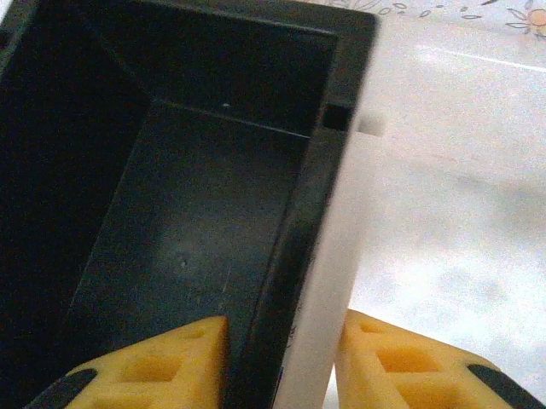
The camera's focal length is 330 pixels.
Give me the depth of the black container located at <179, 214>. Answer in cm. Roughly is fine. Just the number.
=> 14
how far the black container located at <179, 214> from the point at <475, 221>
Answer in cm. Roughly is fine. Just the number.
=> 13
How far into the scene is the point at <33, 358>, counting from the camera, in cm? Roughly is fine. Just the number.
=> 13
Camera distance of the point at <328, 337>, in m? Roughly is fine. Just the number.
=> 0.08
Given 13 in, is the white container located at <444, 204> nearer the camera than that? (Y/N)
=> Y
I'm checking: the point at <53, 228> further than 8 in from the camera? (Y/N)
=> N
